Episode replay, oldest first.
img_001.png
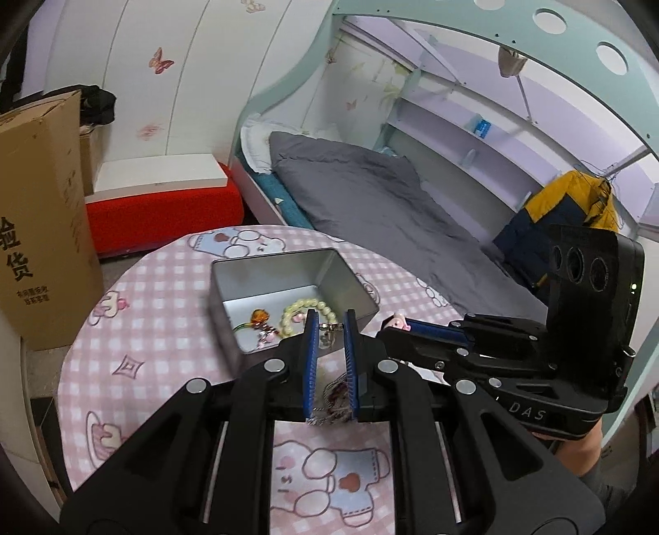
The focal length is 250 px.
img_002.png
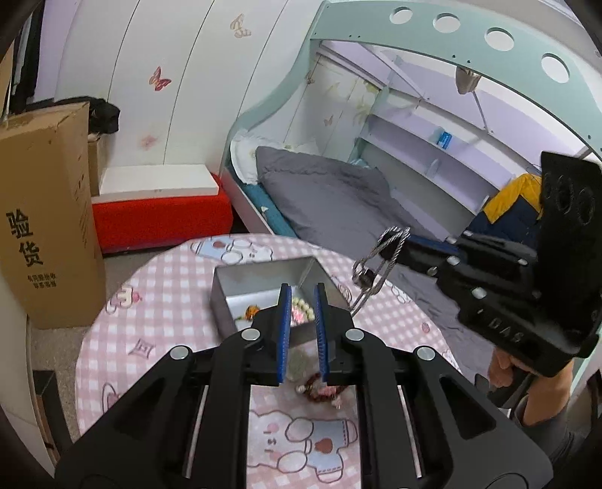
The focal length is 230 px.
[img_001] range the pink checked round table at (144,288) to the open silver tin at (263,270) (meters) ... 0.140
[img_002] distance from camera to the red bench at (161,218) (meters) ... 0.981
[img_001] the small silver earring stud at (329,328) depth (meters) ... 0.130
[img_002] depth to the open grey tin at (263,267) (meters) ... 0.285
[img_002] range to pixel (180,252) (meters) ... 0.319
